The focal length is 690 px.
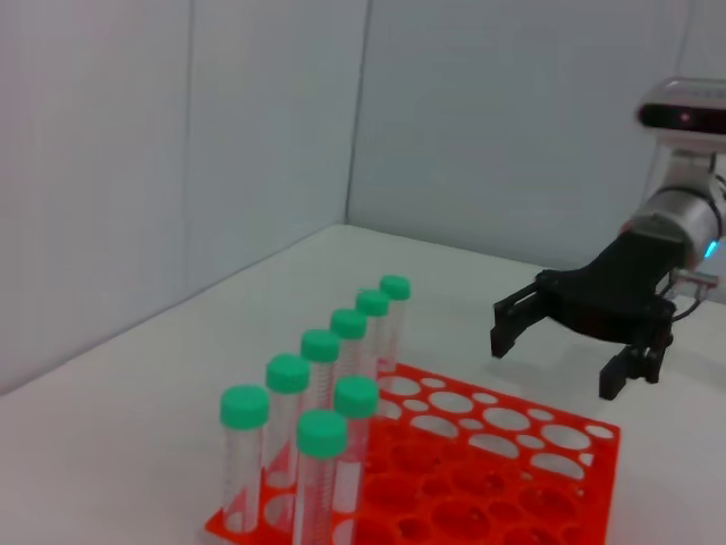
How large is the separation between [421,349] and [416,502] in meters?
0.281

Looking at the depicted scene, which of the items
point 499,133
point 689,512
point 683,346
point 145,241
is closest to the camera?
point 689,512

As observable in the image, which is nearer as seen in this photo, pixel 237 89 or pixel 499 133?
pixel 237 89

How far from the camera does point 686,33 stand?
78.7cm

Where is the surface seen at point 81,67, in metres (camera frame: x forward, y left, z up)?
(0.477, 0.188, 0.142)

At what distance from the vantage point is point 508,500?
1.225 ft

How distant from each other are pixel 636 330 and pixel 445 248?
0.472 metres

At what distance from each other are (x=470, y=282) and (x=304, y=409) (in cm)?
48.4

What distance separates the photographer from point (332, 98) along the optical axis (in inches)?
33.57

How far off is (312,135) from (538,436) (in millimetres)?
503

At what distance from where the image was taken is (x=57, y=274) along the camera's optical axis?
1.659 feet

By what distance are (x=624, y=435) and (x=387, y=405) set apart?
215 mm

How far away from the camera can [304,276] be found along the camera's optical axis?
0.769m

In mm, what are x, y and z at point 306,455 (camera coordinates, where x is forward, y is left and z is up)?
(287, 20, -75)

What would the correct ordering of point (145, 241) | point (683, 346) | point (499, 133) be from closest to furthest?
1. point (145, 241)
2. point (683, 346)
3. point (499, 133)

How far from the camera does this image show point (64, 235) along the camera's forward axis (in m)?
0.503

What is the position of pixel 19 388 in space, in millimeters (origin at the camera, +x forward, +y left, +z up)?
(493, 237, -80)

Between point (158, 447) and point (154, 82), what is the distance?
0.284m

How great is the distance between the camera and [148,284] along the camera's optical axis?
60.8 centimetres

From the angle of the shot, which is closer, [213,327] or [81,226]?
[81,226]

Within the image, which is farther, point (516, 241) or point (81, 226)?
point (516, 241)

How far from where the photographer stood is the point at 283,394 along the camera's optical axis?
33.0 cm

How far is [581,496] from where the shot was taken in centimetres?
39.5
